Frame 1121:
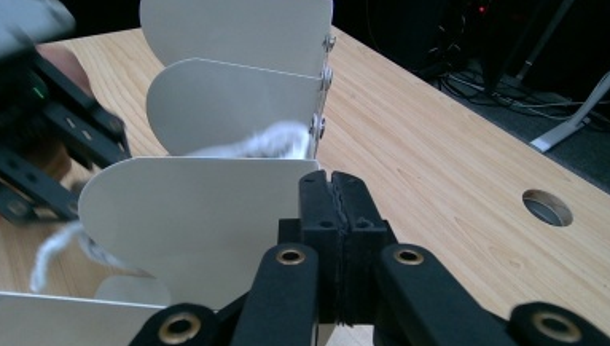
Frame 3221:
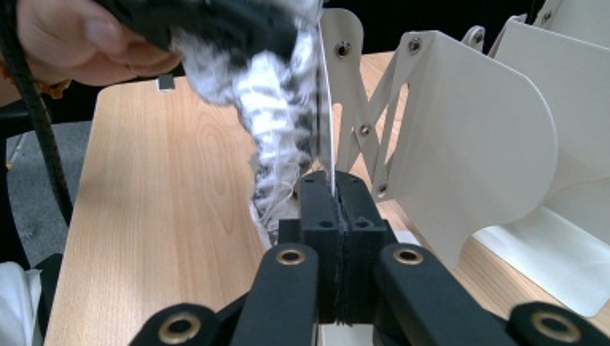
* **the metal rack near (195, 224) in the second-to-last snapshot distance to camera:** 0.12 m
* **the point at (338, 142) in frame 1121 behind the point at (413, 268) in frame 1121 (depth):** 0.32 m
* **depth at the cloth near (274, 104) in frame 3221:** 0.14 m
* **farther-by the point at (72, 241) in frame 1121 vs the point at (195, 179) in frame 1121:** 0.16 m
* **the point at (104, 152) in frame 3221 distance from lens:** 0.36 m
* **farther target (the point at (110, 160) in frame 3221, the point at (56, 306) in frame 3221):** The point at (110, 160) in frame 3221
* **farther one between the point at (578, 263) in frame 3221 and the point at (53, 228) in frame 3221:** The point at (53, 228) in frame 3221
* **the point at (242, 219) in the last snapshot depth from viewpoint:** 0.29 m
